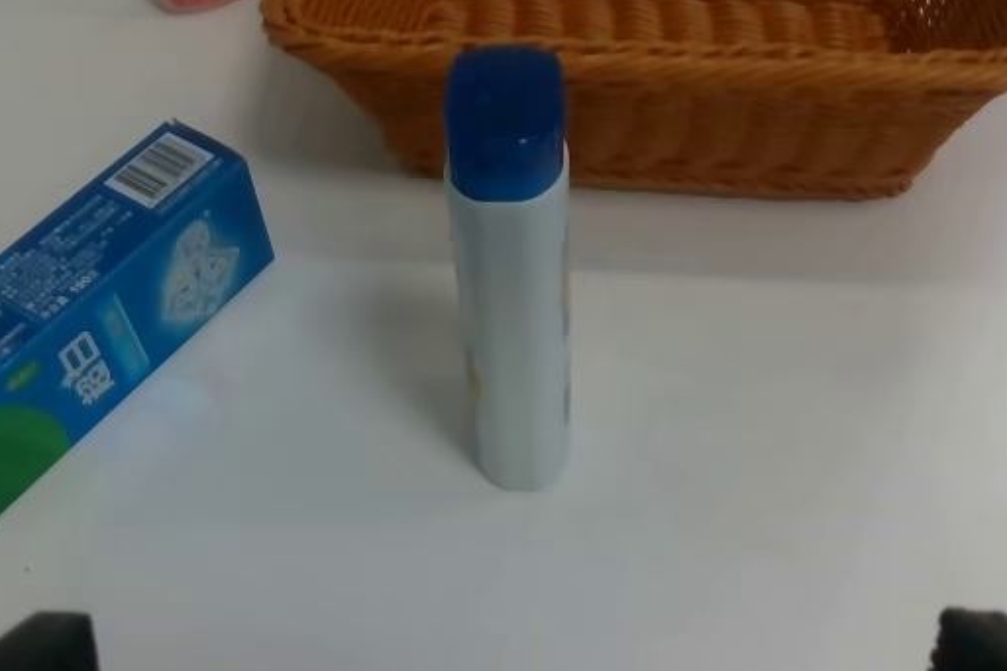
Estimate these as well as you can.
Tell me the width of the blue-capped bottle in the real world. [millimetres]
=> Approximately 32 millimetres
